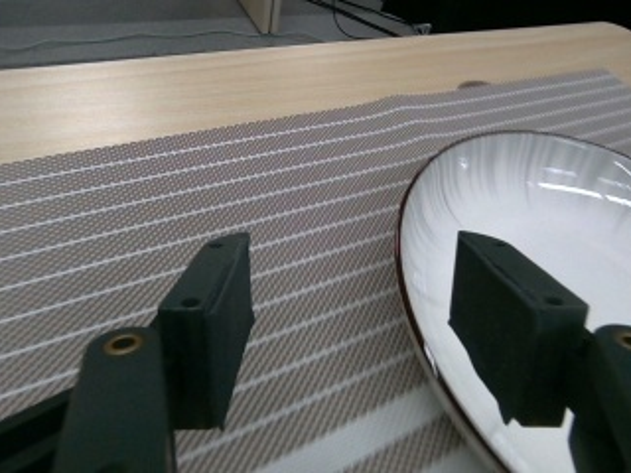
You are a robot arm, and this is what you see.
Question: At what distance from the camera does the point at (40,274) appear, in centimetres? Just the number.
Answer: 15.6

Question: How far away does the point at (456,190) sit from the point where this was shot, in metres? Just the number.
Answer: 0.191

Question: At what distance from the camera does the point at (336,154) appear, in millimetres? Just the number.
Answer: 224

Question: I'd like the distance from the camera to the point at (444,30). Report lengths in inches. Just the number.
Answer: 50.2

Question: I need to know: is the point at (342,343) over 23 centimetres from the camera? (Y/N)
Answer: N

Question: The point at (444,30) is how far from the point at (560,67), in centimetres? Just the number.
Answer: 107.4

